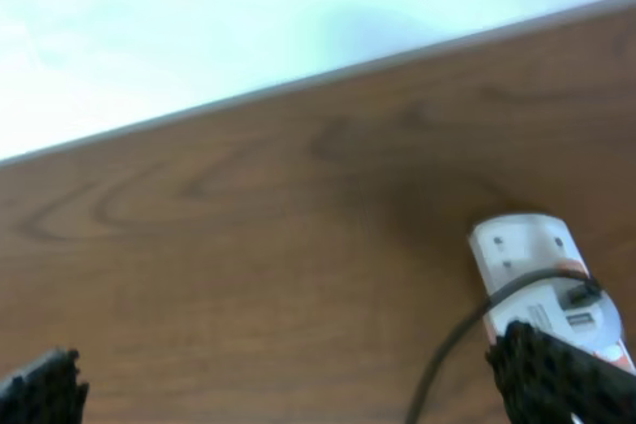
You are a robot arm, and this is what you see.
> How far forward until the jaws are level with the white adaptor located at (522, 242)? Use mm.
About 202 mm.
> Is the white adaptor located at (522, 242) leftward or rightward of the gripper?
Right.
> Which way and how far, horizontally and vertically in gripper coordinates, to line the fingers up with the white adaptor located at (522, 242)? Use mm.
Right 183 mm and down 72 mm.
